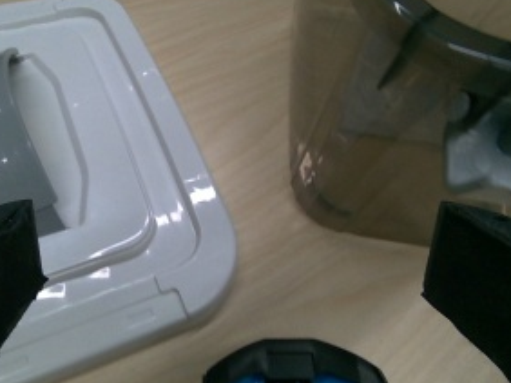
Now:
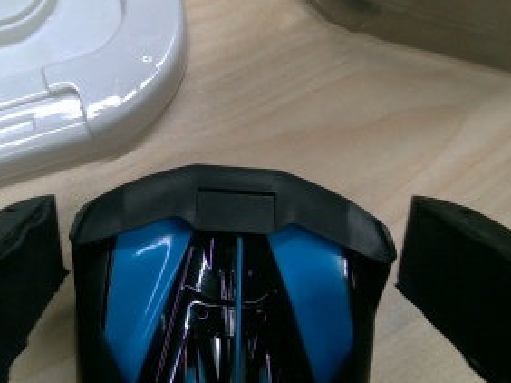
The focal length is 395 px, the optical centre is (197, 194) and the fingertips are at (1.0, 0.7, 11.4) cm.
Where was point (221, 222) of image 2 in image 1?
[283, 373]
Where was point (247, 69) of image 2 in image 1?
[275, 261]
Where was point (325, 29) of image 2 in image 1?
[320, 230]
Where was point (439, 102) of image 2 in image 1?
[401, 271]
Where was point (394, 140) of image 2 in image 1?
[377, 301]
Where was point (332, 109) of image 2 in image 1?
[333, 283]
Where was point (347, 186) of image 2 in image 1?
[351, 336]
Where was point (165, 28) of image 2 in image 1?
[226, 244]
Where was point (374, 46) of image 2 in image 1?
[353, 237]
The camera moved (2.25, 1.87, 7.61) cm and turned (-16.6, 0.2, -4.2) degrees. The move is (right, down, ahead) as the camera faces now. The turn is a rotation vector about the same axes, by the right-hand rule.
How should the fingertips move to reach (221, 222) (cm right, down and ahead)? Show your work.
Same point in image 1: (283, 373)
Lens distortion: small
Without the rotation = (283, 373) rotated by (16.6, -0.2, 4.2) degrees = (266, 253)
Shift in x = 266 - 221 = 45 px
Pixels from centre = 266 - 197 = 69 px
Depth = (focal length * move right - pixels from centre * move ahead) / shift = (395 * 2.25 - 69 * 7.61) / 45 = (888.75 - 525.09) / 45 = 363.66 / 45 = 8.1 cm
Right of the camera = (x - centre x) * depth / focal length = (221 - 197) * 8.1 / 395 = 0.5 cm
Down from the camera = (y - centre y) * depth / focal length = (222 - 194) * 8.1 / 395 = 0.6 cm
Offset = (right, down, depth) - fingertips = (0.5, 0.6, 8.1) - (1.0, 0.7, 11.4) = (-0.5, -0.1, -3.3) cm
Between the fingers? maybe
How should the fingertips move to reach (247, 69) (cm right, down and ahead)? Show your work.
Same point in image 1: (275, 261)
Lens distortion: small
Without the rotation = (275, 261) rotated by (16.6, -0.2, 4.2) degrees = (272, 151)
Shift in y = 151 - 69 = 82 px
Pixels from centre = 151 - 194 = -43 px
Depth = (focal length * move down - pixels from centre * move ahead) / shift = (395 * 1.87 - (-43) * 7.61) / 82 = (738.65 - (-327.23)) / 82 = 1065.88 / 82 = 13.0 cm
Right of the camera = (x - centre x) * depth / focal length = (247 - 197) * 13.0 / 395 = 1.6 cm
Down from the camera = (y - centre y) * depth / focal length = (69 - 194) * 13.0 / 395 = -4.1 cm
Offset = (right, down, depth) - fingertips = (1.6, -4.1, 13.0) - (1.0, 0.7, 11.4) = (0.6, -4.8, 1.6) cm
Between the fingers? no
